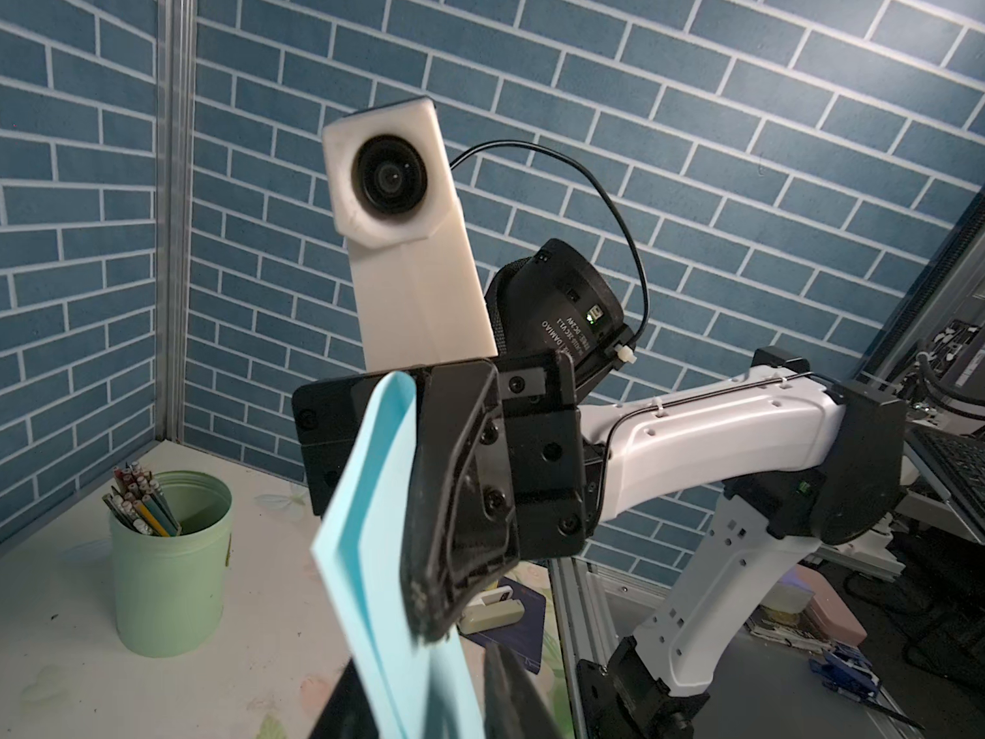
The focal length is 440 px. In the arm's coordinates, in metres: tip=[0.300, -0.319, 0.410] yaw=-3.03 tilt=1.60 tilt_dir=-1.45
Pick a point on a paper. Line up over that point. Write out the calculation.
Paper: pixel (414, 677)
Where the gripper would land: (433, 652)
Offset right in the picture ≈ -0.007 m
Offset up in the picture ≈ -0.014 m
Picture right, in the arm's axes = (cos(yaw), sin(yaw)) = (cos(-3.03), sin(-3.03)) = (-0.994, -0.111)
Picture up, in the arm's axes = (-sin(yaw), cos(yaw)) = (0.111, -0.994)
Move = offset right · picture right + offset up · picture up = -0.007 · (-0.994, -0.111) + (-0.014) · (0.111, -0.994) = (0.005, 0.015) m
New position = tip + move = (0.300, -0.319) + (0.005, 0.015) = (0.305, -0.304) m
Distance to move = √(0.005² + 0.015²) = 0.016 m
Already lined up (within 0.02 m)? 0.016 < 0.02, so yes
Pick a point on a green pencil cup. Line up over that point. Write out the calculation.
Green pencil cup: pixel (166, 571)
Where the gripper would land: (433, 652)
Offset right in the picture ≈ -0.187 m
Offset up in the picture ≈ 0.248 m
Picture right, in the arm's axes = (cos(yaw), sin(yaw)) = (cos(-3.03), sin(-3.03)) = (-0.994, -0.111)
Picture up, in the arm's axes = (-sin(yaw), cos(yaw)) = (0.111, -0.994)
Move = offset right · picture right + offset up · picture up = -0.187 · (-0.994, -0.111) + 0.248 · (0.111, -0.994) = (0.213, -0.226) m
New position = tip + move = (0.300, -0.319) + (0.213, -0.226) = (0.513, -0.545) m
Distance to move = √(0.213² + (-0.226)²) = 0.311 m
Already lined up (within 0.02 m)? 0.311 ≥ 0.02, so no
